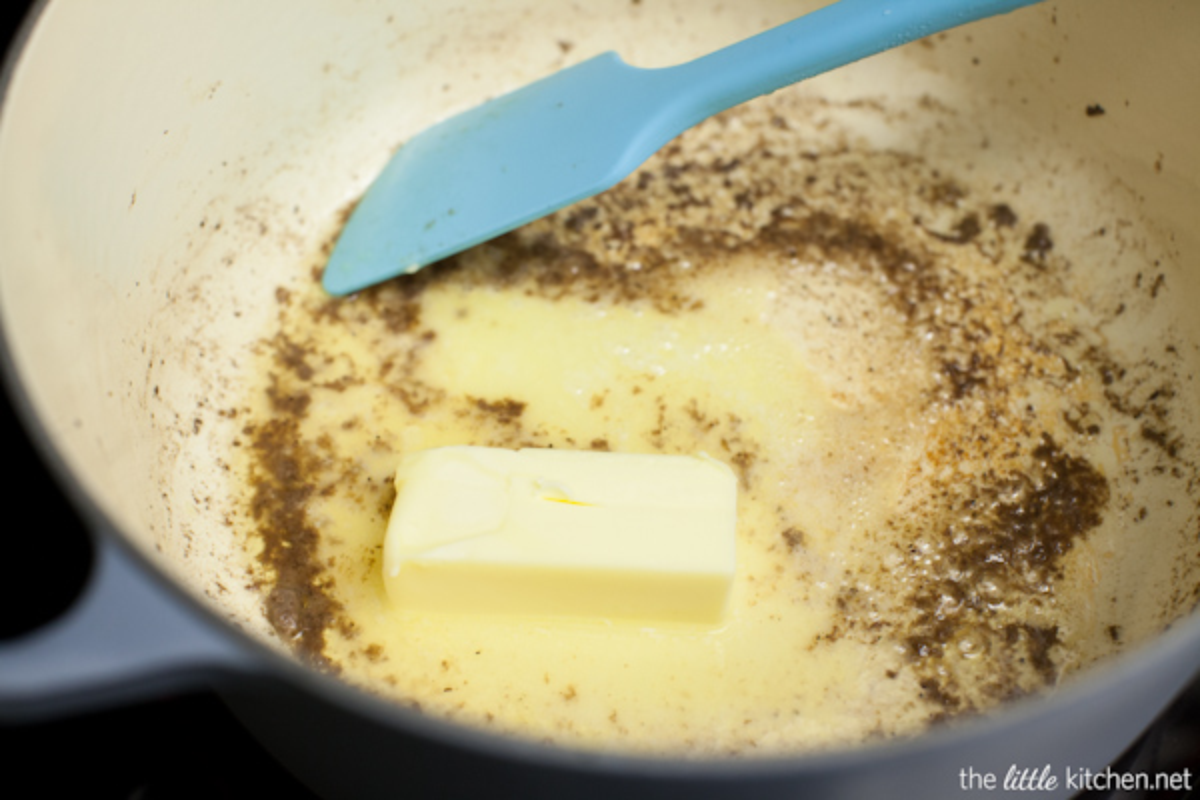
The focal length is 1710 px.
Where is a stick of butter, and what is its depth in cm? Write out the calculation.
Location: (561, 535)
Edge pixels: (389, 531), (733, 539)
Apparent size = √((733 − 389)² + (539 − 531)²) = 344 px
True size ≈ 9.5 cm
Depth = focal length × true size / apparent size = 1710 × 9.5 / 344 = 47.2 cm
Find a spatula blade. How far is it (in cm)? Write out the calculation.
Location: (495, 173)
Edge pixels: (323, 277), (647, 89)
Apparent size = √((647 − 323)² + (277 − 89)²) = 375 px
True size ≈ 12.2 cm
Depth = focal length × true size / apparent size = 1710 × 12.2 / 375 = 55.6 cm
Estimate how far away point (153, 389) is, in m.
0.52
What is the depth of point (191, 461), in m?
0.52
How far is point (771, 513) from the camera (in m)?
0.51
